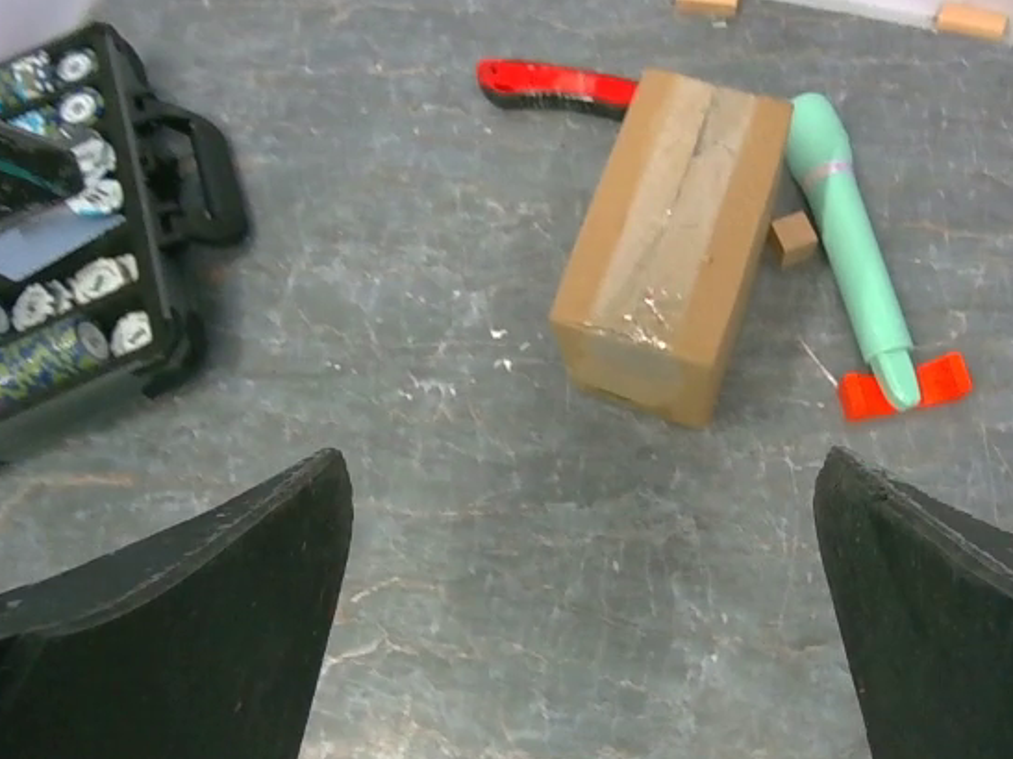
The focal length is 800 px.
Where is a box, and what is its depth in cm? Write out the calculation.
Location: (667, 250)
Endpoints: (620, 399), (717, 88)
Apparent size = √((717 - 620)² + (399 - 88)²) = 326 px
True size ≈ 19.7 cm
Distance = focal length × true size / apparent size = 800 × 19.7 / 326 = 48.3 cm
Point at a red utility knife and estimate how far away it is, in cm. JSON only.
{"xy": [521, 84], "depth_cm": 62.5}
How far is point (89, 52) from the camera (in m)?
0.646
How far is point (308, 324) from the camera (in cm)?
59.1
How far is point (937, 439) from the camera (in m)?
0.511
